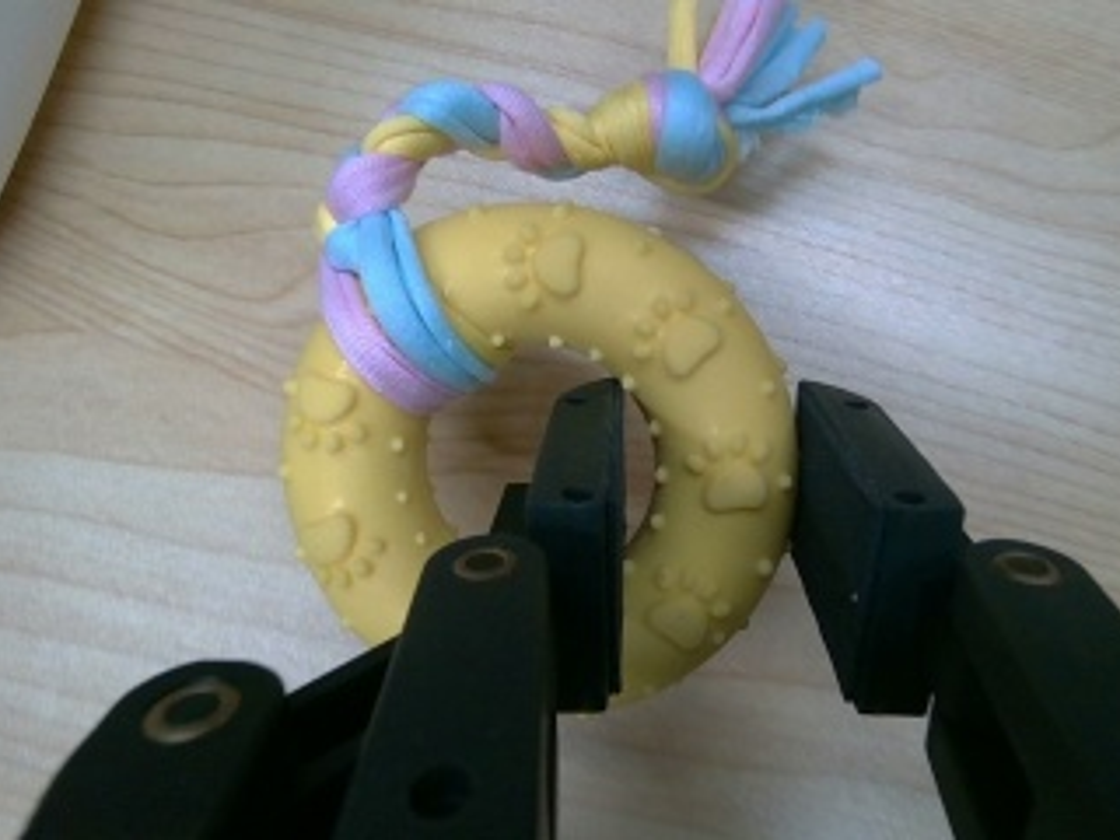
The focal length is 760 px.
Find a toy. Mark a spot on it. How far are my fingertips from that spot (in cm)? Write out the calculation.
Where the fingertips would meet: pixel (706, 464), depth ≈ 11.2 cm
Toy: pixel (526, 274), depth ≈ 9.0 cm
Ahead = object depth − fingertip depth = 9.0 − 11.2 = -2.2 cm
Right of the fingertips ≈ -2.3 cm
Down from the fingertips ≈ -2.4 cm
Straight-line distance = √(ahead² + right² + down²) = √((-2.2)² + (-2.3)² + (-2.4)²) = 4.0 cm
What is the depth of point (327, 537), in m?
0.092
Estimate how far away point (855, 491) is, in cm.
7.8
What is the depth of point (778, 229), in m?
0.140
